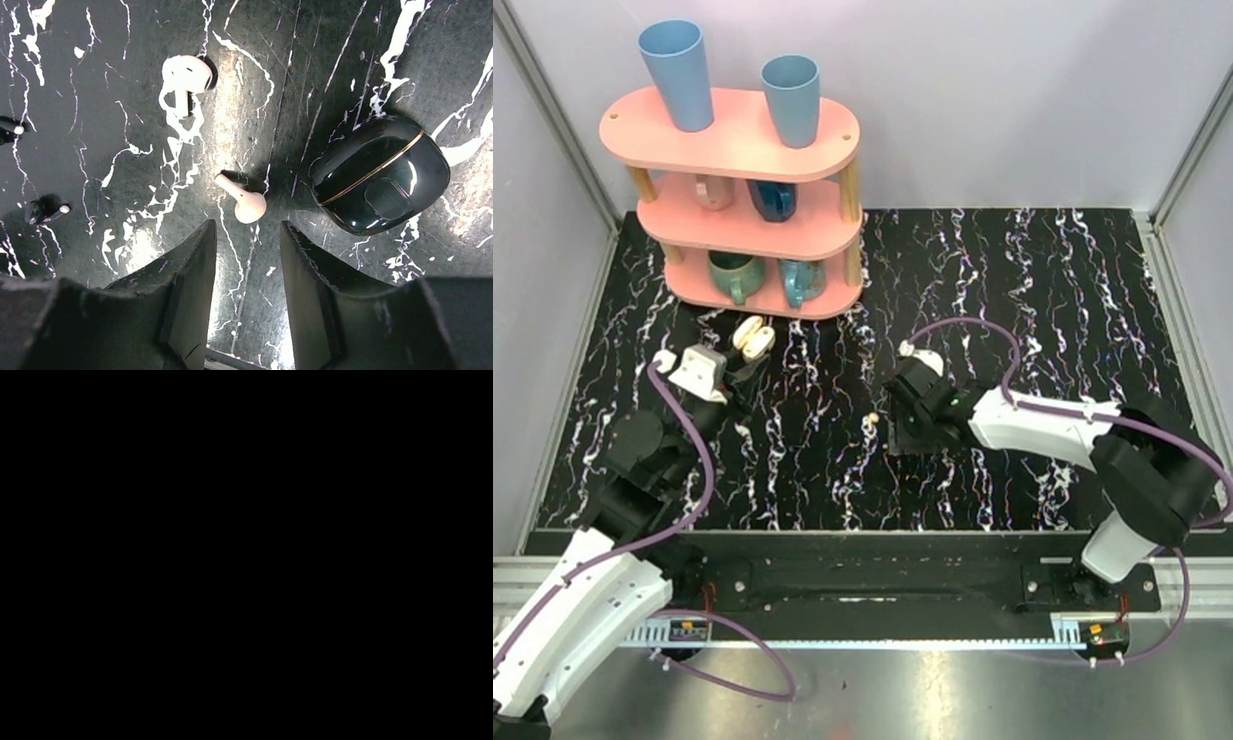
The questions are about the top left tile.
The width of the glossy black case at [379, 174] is 52 millimeters.
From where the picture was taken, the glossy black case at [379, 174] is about 121 millimeters away.
